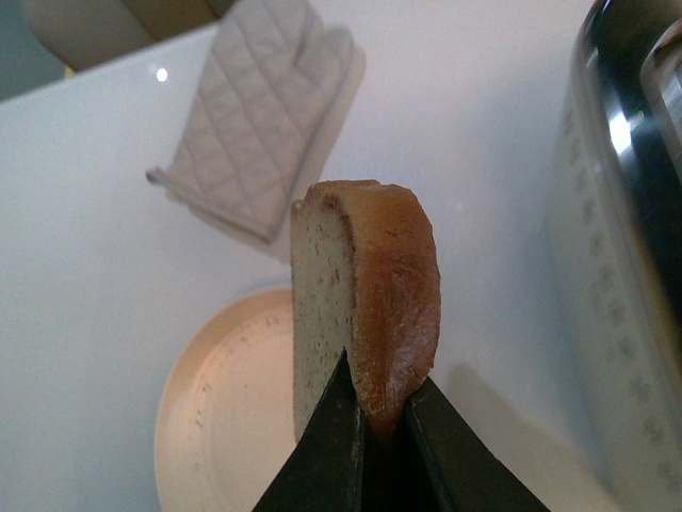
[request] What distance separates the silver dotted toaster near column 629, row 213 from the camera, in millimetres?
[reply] I'd say 130 mm.
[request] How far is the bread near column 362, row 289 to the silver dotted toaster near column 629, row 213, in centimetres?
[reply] It's about 10.2 cm.
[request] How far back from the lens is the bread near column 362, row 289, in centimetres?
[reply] Looks like 7.8 cm.
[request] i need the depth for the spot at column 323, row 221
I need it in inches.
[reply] That's 4.2 in.
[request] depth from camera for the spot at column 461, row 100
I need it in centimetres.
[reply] 37.4 cm from the camera.
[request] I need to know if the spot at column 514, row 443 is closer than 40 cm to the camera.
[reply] Yes.
